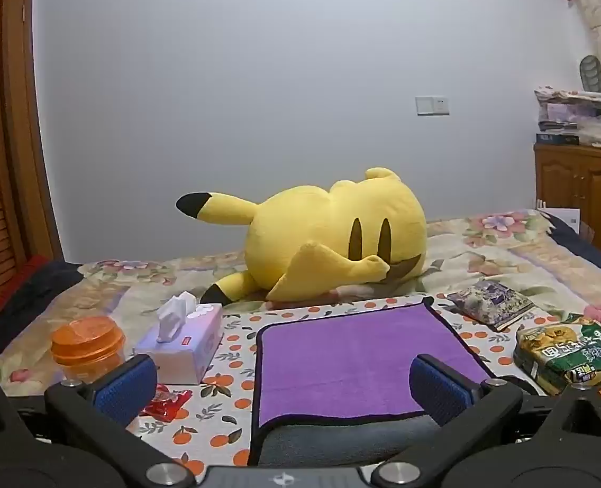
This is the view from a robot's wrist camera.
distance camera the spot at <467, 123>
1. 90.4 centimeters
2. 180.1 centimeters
2.
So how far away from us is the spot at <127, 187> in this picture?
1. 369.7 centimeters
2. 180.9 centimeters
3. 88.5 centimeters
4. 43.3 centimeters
2.
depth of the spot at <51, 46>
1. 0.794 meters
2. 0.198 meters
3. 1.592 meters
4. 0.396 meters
3.
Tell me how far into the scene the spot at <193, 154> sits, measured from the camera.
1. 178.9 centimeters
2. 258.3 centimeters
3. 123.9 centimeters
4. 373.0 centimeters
1.
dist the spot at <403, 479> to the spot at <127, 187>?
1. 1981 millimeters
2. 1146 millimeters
1.
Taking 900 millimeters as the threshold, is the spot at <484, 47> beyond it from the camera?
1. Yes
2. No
1.
